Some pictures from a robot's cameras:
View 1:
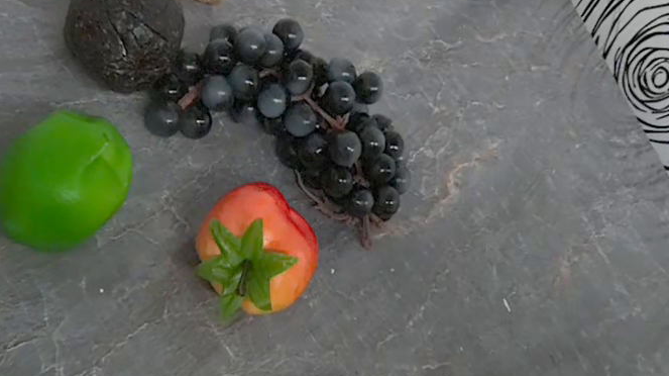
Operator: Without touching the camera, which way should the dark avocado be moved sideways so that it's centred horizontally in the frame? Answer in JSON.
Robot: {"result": "right"}
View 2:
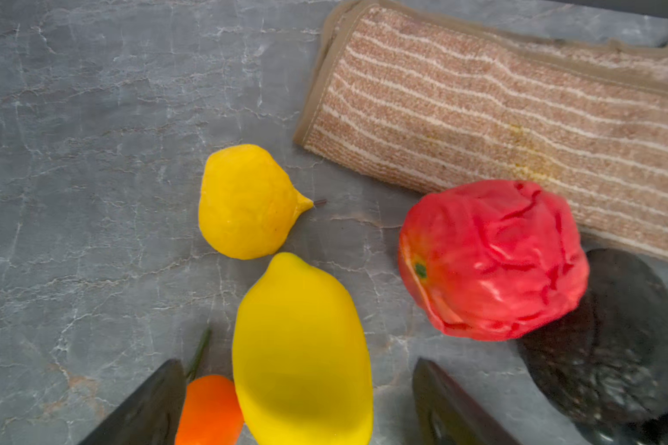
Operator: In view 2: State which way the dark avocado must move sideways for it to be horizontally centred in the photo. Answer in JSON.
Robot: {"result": "left"}
